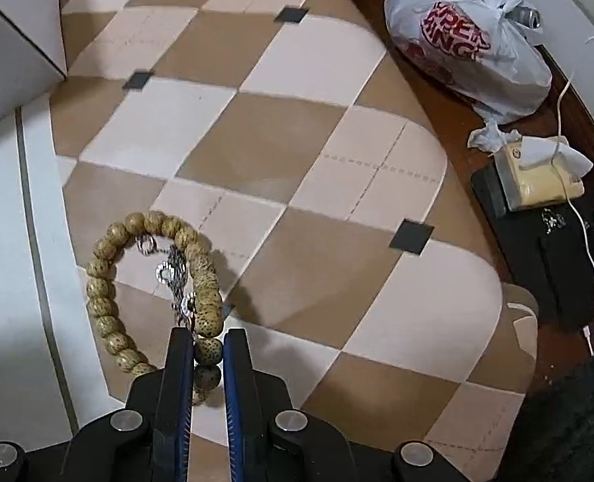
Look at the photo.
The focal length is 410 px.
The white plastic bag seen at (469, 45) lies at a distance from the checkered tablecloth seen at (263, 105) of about 461 millimetres.
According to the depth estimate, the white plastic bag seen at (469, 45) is 490 millimetres from the camera.
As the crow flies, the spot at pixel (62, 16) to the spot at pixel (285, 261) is 212 millimetres.
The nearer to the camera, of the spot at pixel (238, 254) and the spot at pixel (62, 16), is the spot at pixel (238, 254).
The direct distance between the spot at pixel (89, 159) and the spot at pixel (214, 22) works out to 96 millimetres.
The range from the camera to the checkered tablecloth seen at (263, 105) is 174 millimetres.
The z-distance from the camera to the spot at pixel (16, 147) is 182 millimetres.
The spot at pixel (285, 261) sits 160 millimetres from the camera.
